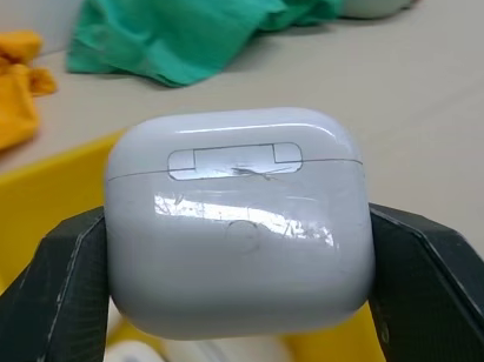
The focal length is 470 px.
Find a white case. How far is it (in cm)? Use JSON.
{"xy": [239, 228], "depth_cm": 8.5}
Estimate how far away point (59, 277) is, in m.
0.071
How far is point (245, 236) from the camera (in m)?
0.084
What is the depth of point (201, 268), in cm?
8.4
